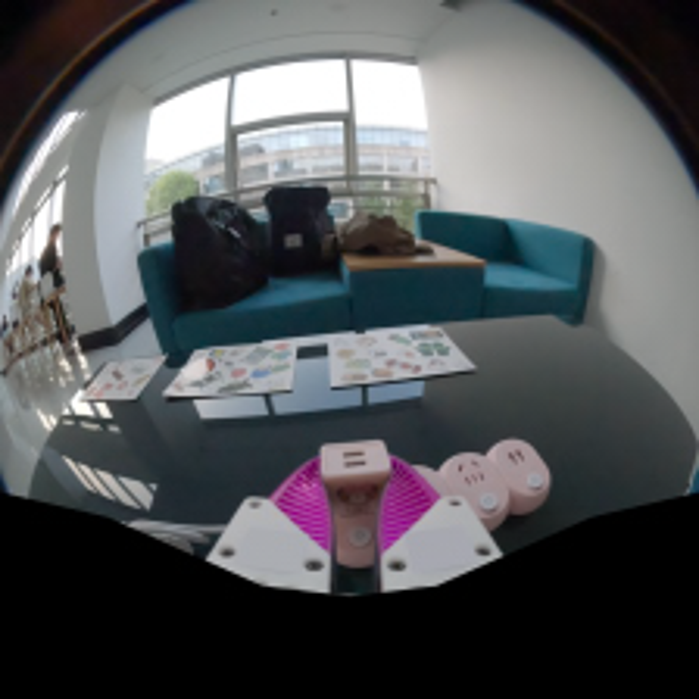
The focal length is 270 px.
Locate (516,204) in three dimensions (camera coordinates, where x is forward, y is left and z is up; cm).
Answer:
(129.3, -104.5, 90.6)

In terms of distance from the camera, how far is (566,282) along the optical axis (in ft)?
3.117

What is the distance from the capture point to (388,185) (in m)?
2.434

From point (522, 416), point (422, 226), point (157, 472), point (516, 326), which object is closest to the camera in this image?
point (157, 472)

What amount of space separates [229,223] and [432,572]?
1.104 m

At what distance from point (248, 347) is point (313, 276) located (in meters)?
0.683

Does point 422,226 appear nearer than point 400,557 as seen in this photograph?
No

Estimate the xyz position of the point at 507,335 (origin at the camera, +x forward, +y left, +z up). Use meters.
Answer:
(0.455, -0.296, 0.025)

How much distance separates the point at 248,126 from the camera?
2.002 metres

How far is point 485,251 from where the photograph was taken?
1382 mm

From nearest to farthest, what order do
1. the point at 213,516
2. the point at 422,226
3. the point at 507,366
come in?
the point at 213,516 → the point at 507,366 → the point at 422,226

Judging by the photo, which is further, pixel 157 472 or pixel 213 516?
pixel 157 472

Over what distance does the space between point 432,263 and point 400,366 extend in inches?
20.06

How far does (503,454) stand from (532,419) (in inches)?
4.28

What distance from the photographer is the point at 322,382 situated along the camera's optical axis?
1.182ft

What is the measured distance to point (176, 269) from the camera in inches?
29.05

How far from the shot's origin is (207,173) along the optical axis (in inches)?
86.47

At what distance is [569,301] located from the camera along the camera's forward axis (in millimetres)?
885

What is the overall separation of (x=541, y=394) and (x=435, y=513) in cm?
30.6

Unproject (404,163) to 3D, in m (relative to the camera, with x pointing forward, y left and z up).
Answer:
(2.370, -0.573, 1.960)

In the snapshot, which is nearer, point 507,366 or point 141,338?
point 507,366

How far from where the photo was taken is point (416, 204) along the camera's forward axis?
8.319 ft

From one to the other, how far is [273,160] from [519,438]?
3.066 meters
